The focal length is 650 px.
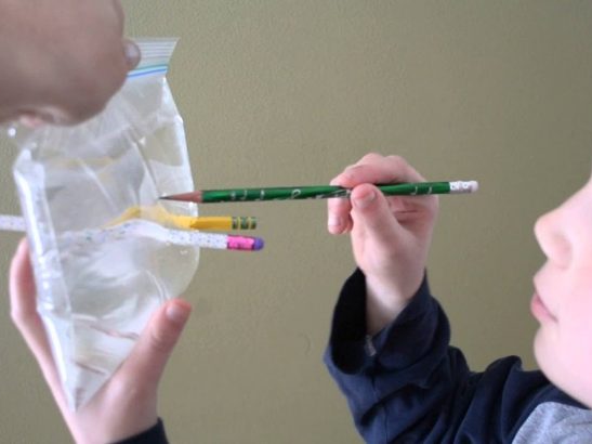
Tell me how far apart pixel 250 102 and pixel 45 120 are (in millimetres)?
492

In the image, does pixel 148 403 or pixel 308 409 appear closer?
pixel 148 403

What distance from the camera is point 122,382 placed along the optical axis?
0.37 metres

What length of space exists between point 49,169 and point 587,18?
80 centimetres

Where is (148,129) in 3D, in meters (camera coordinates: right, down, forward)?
(-0.10, -0.06, 0.43)

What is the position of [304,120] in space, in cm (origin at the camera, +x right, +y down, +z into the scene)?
(1, -13, 82)

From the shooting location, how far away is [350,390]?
21.7 inches

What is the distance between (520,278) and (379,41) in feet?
1.36

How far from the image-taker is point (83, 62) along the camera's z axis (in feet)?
0.98

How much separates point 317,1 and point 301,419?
0.56 meters

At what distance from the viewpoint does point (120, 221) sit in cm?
40

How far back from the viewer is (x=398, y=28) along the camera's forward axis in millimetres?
826

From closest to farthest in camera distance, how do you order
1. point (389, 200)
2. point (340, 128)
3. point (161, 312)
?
point (161, 312), point (389, 200), point (340, 128)

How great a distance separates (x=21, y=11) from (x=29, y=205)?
0.10 metres

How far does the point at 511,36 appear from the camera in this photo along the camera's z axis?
87cm

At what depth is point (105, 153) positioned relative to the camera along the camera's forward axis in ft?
1.30

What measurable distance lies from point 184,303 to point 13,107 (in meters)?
0.13

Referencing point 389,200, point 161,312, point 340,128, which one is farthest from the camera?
point 340,128

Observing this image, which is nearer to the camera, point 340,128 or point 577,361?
point 577,361

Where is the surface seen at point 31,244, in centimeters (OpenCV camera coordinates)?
(-14, 1, 35)

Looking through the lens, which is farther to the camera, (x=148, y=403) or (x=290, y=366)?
(x=290, y=366)

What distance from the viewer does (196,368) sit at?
33.3 inches

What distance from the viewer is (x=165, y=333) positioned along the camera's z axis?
36 centimetres
